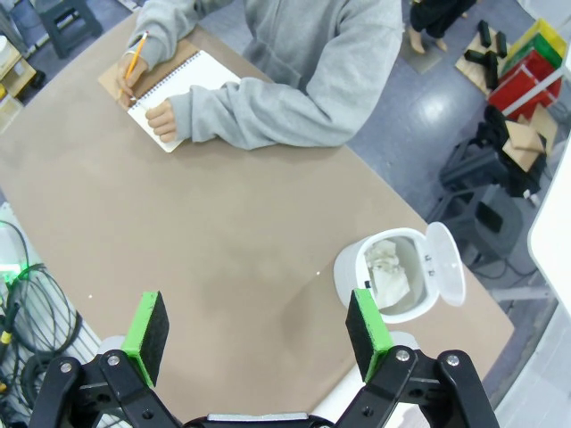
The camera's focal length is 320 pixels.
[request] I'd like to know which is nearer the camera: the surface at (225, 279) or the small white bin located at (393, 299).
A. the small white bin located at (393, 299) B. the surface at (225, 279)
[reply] A
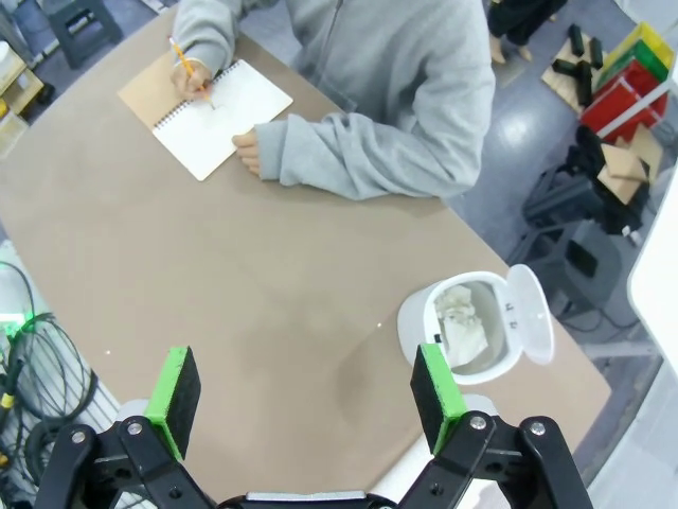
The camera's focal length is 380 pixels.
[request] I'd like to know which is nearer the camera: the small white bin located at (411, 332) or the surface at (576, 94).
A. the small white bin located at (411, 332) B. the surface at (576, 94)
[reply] A
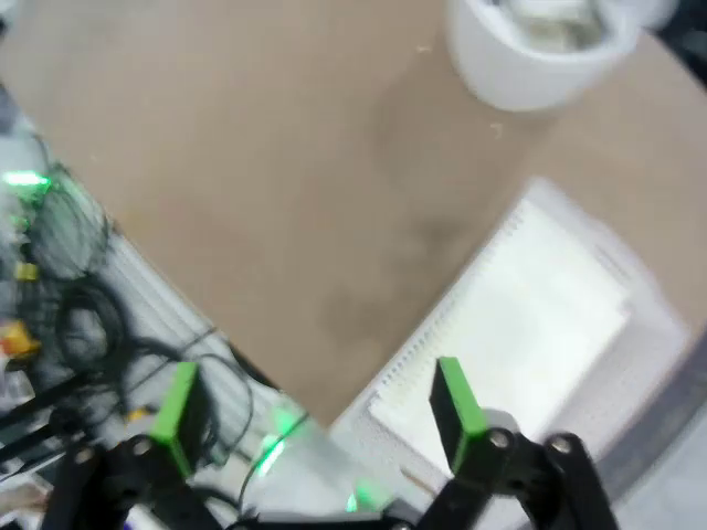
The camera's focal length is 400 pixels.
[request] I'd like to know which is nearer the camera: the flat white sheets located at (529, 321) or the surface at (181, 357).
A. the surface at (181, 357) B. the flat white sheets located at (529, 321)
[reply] B
